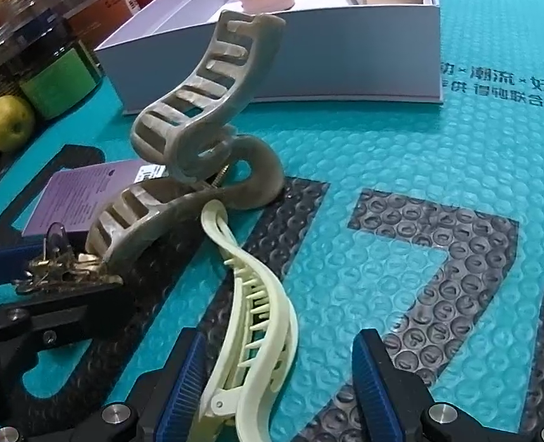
1. depth from camera for the surface at x=113, y=29
Round it.
about 32 centimeters
2. Which sits in front relative to the camera, the surface at x=274, y=327 or the surface at x=320, y=213?
the surface at x=274, y=327
3. As seen in the photo, which lies farther from the camera: the surface at x=240, y=242 or the surface at x=72, y=84?
the surface at x=72, y=84
